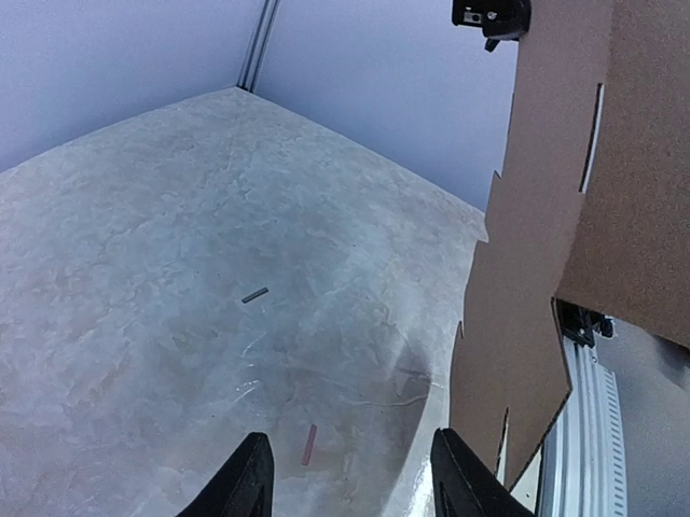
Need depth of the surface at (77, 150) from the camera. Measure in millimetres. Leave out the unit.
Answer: 415
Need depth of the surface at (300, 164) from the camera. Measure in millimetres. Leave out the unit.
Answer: 574
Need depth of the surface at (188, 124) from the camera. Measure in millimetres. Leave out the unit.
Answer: 554
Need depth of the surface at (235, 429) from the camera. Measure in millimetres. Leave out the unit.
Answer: 256
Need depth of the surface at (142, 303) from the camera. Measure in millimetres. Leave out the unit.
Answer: 302
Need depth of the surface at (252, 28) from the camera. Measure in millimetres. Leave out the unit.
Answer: 699
